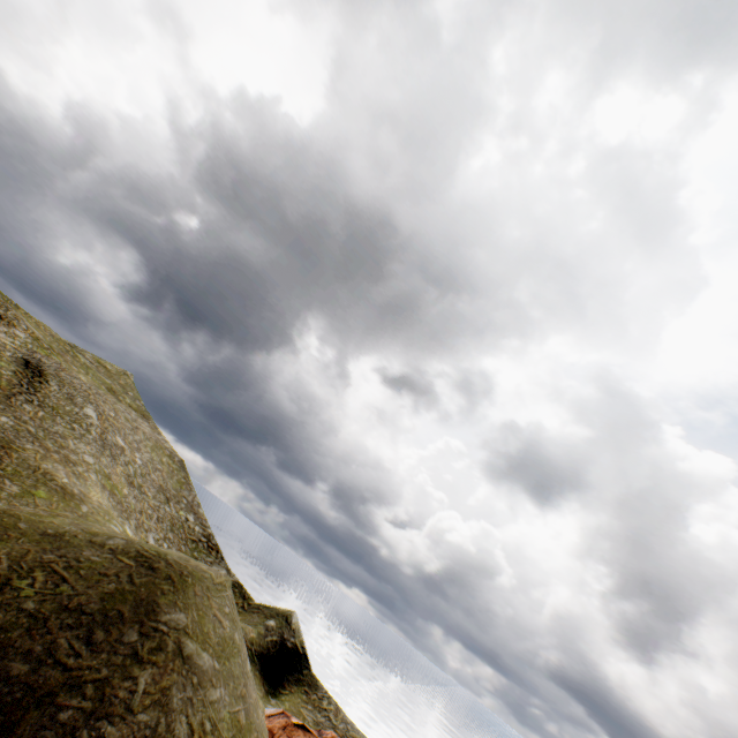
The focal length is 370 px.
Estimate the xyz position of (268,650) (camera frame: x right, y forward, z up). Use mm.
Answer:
(-9374, 34281, -26193)

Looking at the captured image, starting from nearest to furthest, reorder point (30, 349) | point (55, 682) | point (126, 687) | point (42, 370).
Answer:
point (55, 682), point (126, 687), point (42, 370), point (30, 349)

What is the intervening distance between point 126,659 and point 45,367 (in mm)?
38374

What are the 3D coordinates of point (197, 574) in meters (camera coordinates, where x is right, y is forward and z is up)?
(-9.73, 20.97, -11.70)

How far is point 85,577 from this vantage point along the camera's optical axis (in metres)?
17.4

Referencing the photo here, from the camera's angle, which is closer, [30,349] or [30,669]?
[30,669]

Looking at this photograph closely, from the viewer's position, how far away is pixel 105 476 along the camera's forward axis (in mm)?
35219

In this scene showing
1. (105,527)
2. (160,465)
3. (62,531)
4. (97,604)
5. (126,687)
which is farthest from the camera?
(160,465)

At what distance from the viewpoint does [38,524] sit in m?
20.3

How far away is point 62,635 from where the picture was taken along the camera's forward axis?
1464 centimetres

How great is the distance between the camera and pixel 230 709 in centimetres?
1745

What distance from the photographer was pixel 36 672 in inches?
522

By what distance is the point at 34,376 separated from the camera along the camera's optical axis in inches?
1470

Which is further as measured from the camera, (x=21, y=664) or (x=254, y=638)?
(x=254, y=638)

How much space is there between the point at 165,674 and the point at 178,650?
3.59 ft

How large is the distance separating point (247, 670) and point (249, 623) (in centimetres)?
1776

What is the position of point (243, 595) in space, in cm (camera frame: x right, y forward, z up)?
(-1400, 4128, -2535)

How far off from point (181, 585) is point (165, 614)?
6.20 ft

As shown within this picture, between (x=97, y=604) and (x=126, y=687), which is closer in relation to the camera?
(x=126, y=687)

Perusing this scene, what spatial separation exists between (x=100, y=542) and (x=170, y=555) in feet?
12.1

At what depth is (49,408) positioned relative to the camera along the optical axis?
35188 millimetres

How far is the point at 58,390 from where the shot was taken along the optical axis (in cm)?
3859

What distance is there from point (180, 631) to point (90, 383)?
145 ft
